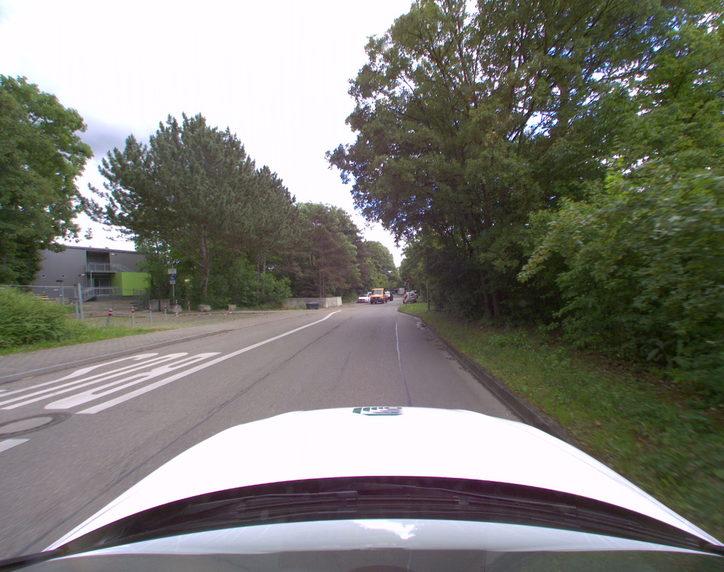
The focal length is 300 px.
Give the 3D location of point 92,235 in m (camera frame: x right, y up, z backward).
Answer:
(-29.38, 5.40, -34.47)

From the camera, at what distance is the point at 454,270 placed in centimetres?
1184

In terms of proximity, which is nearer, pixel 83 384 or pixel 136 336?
pixel 83 384

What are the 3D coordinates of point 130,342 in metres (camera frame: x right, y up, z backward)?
(-7.24, -1.75, -9.77)

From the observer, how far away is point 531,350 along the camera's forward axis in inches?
222

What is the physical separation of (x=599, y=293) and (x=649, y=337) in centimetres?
105

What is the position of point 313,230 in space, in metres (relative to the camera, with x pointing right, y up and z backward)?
(-5.09, 5.84, -32.86)

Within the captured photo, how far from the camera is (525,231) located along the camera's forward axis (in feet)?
20.2

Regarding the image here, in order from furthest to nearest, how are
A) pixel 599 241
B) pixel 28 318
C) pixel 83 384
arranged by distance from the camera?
pixel 28 318
pixel 83 384
pixel 599 241

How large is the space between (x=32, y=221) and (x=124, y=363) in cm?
2200

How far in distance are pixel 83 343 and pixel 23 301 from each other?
187 cm

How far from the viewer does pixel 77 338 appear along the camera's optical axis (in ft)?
33.0

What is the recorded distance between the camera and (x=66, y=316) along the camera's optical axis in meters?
10.0

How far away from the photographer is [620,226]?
2.90 m

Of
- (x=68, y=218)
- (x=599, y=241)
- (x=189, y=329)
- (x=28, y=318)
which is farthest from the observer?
(x=68, y=218)

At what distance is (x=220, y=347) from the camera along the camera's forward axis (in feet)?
29.5

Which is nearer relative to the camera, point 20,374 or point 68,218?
point 20,374

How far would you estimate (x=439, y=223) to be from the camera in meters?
15.3

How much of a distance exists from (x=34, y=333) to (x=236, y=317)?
1163 centimetres

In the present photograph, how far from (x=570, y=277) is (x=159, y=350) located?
10475 millimetres

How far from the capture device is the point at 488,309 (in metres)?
10.6

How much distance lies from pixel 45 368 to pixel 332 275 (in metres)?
30.3

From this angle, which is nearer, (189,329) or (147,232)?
(189,329)
